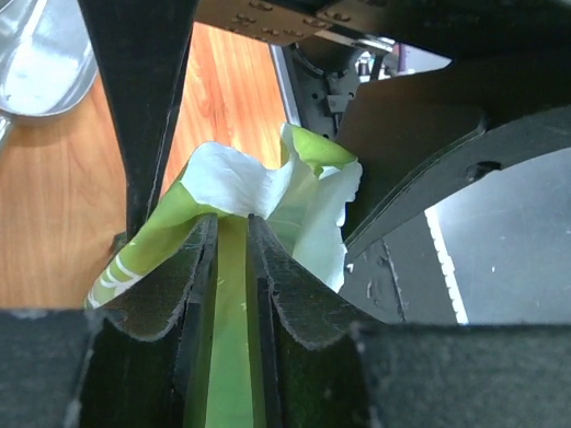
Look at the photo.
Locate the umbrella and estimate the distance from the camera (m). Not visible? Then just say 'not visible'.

not visible

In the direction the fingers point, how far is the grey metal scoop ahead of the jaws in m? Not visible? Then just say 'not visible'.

0.204 m or so.

